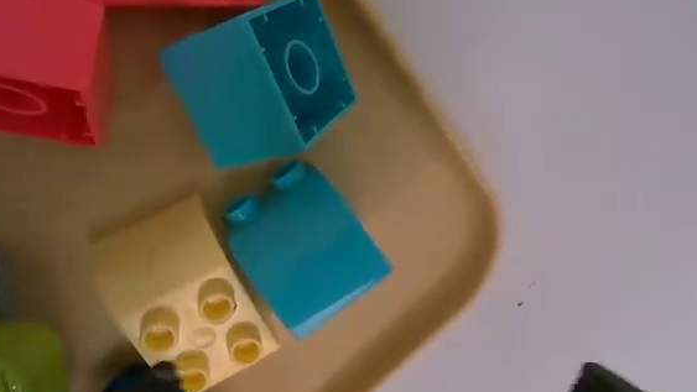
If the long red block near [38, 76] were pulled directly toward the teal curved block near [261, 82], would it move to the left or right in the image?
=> right
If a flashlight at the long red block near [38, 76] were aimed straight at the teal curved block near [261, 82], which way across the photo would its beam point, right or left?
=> right
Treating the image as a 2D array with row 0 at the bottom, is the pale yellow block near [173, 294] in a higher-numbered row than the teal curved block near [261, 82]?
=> no
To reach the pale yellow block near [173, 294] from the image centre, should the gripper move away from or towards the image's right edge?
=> away from
